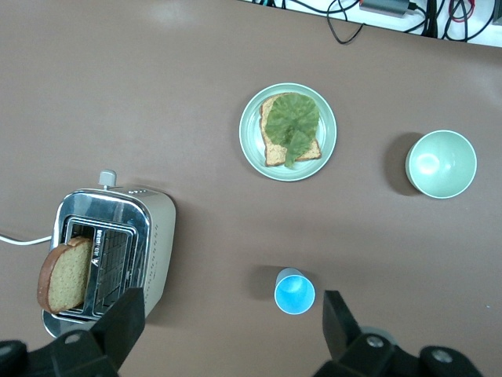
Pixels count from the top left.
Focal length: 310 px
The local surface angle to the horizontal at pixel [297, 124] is 4 degrees.
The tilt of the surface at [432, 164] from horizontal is 8 degrees.
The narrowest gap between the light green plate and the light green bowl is 0.141 m.
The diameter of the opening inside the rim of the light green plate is 0.187 m.
